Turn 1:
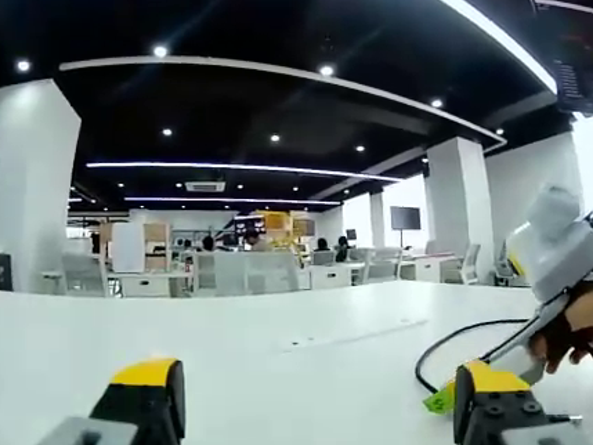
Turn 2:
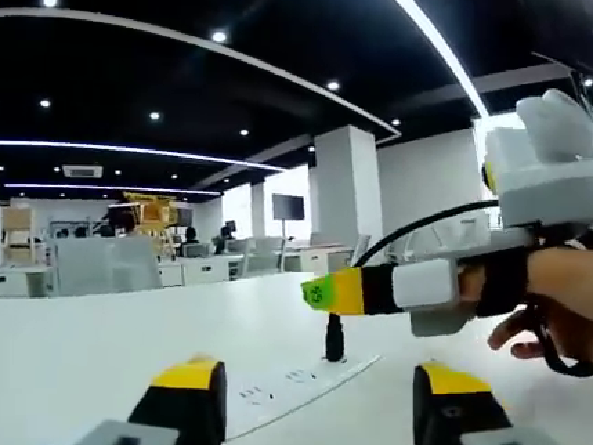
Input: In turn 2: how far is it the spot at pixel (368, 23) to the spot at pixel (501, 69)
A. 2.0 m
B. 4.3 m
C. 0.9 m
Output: A.
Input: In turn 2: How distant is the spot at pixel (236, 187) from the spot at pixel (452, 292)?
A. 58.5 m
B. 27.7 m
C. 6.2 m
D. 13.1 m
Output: C.
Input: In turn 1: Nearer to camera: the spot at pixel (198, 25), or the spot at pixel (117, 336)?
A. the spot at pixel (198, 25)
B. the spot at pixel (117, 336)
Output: B.
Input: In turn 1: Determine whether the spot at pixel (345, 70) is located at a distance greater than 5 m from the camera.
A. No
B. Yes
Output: A.
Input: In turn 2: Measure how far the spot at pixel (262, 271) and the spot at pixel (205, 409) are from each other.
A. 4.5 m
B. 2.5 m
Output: B.
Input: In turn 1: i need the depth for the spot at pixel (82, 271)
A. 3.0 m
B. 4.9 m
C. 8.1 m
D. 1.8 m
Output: D.
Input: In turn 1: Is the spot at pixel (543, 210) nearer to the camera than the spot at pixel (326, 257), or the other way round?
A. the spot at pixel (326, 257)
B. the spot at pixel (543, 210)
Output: B.
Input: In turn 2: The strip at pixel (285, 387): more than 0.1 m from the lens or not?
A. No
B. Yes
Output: B.
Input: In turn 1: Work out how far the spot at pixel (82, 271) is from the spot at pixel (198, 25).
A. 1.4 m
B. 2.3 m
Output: B.
